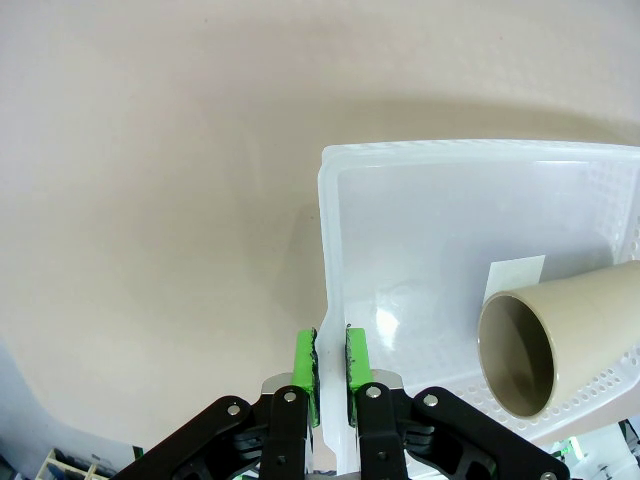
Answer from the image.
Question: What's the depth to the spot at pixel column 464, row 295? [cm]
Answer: 22.3 centimetres

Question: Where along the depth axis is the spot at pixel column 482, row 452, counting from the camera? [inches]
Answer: 3.0 inches

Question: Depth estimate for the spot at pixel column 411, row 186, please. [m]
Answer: 0.179 metres

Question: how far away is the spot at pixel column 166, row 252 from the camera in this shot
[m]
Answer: 0.235 metres

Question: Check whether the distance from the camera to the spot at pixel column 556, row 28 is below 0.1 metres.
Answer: No

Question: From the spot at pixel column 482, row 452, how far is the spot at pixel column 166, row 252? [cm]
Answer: 21.9 centimetres

